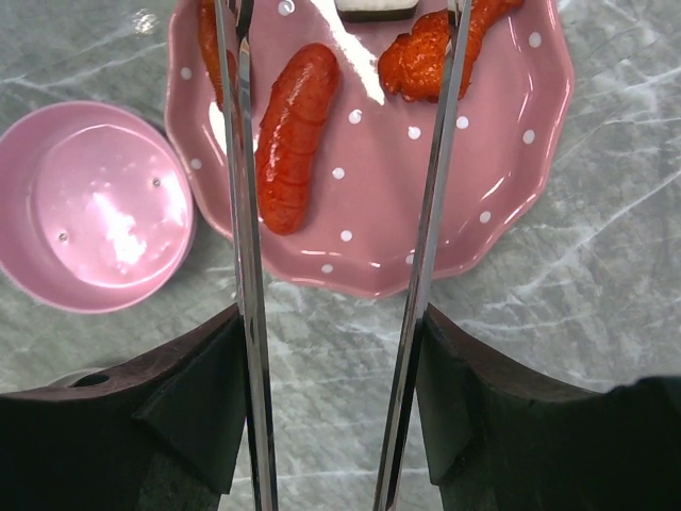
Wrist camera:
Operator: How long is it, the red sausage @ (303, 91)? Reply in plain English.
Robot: Probably 90 millimeters.
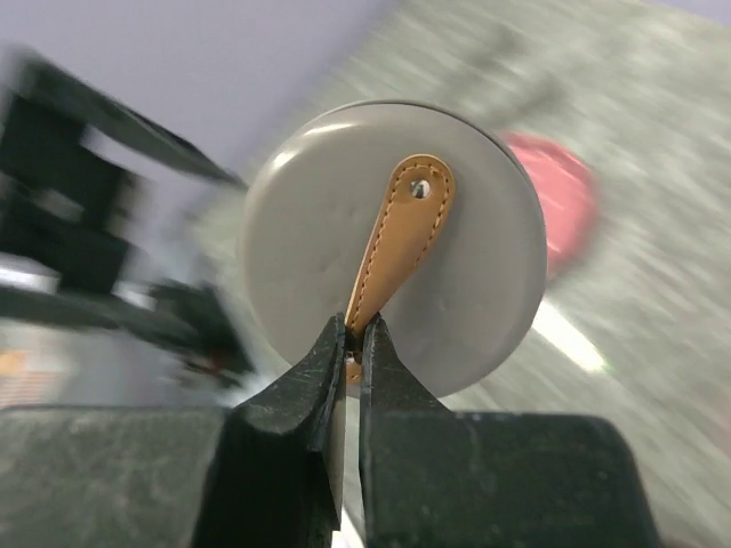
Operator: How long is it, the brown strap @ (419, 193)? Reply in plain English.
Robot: Probably 49 millimeters.
